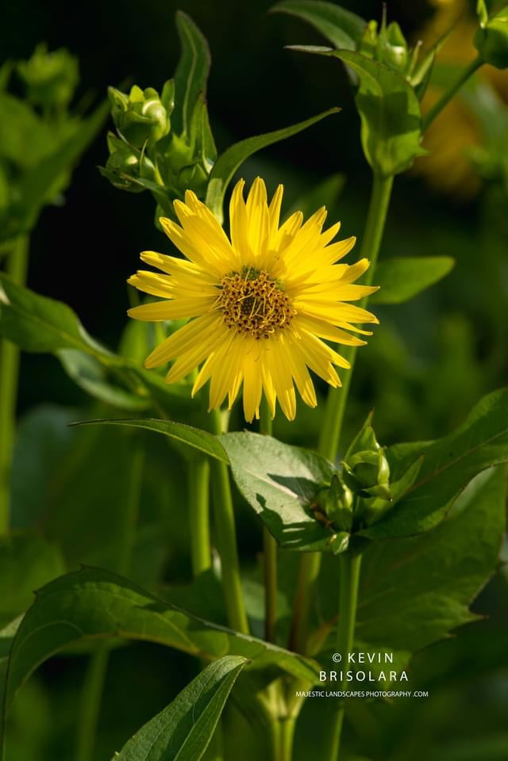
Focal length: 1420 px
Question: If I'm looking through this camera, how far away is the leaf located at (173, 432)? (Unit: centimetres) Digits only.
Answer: 40.8

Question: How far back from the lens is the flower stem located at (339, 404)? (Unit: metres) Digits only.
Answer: 0.483

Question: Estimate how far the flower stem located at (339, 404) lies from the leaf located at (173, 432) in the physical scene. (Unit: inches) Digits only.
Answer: 3.6

